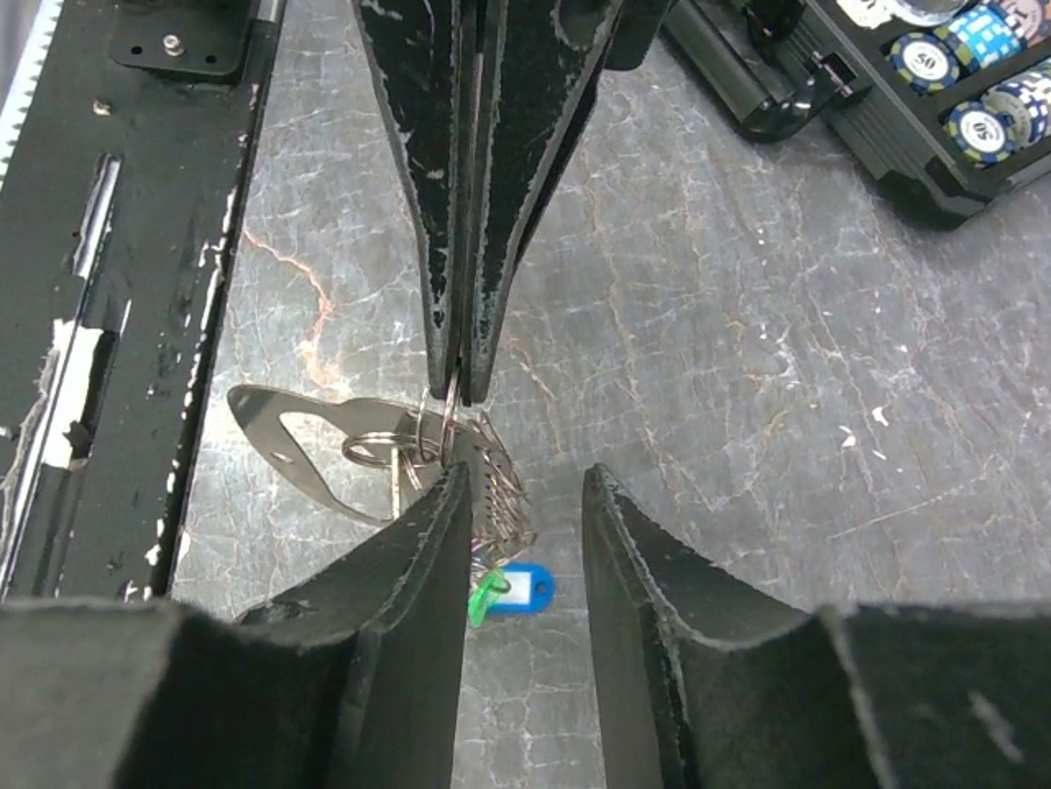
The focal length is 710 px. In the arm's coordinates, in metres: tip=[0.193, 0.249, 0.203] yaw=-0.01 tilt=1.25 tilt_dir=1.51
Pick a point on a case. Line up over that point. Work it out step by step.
Case: pixel (825, 50)
Spot straight below the gripper: (470, 577)
Gap right in the picture ≈ 0.190 m
Gap up in the picture ≈ 0.290 m
Picture right, in the arm's axes = (cos(yaw), sin(yaw)) = (cos(-0.01), sin(-0.01)) = (1.000, -0.010)
Picture up, in the arm's axes = (-sin(yaw), cos(yaw)) = (0.010, 1.000)
Move = gap right · picture right + gap up · picture up = 0.190 · (1.000, -0.010) + 0.290 · (0.010, 1.000) = (0.193, 0.288) m
Target = tip + move = (0.193, 0.249) + (0.193, 0.288) = (0.386, 0.537) m
Length of the move = √(0.193² + 0.288²) = 0.347 m
Already lined up (within 0.02 m)? 0.347 ≥ 0.02, so no
